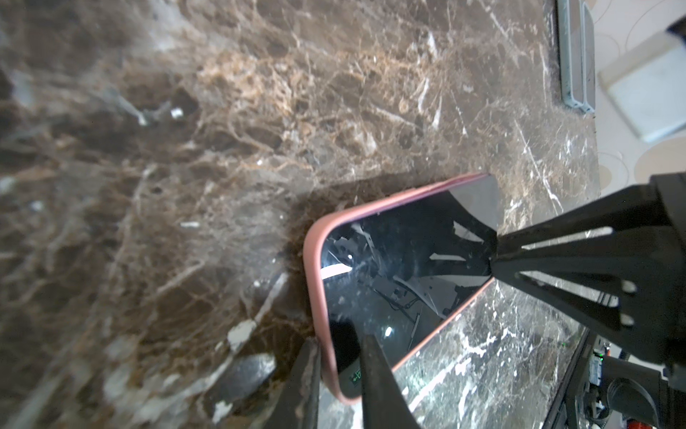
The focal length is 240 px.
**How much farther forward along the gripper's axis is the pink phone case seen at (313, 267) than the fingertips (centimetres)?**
Roughly 0.9 cm

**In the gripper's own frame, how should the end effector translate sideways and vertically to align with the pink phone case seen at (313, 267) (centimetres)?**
Left by 0.9 cm and up by 3.2 cm

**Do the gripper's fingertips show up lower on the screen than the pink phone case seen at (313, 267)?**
Yes

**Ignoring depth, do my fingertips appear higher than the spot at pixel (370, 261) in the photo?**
No

